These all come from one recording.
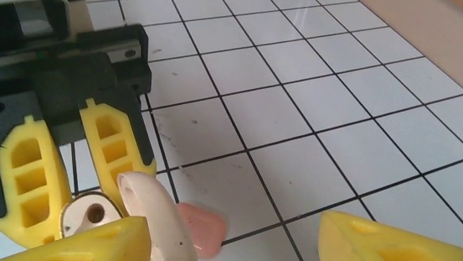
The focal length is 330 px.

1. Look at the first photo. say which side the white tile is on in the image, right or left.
right
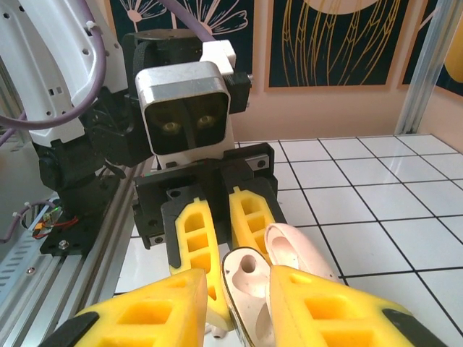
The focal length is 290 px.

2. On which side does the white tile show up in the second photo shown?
right
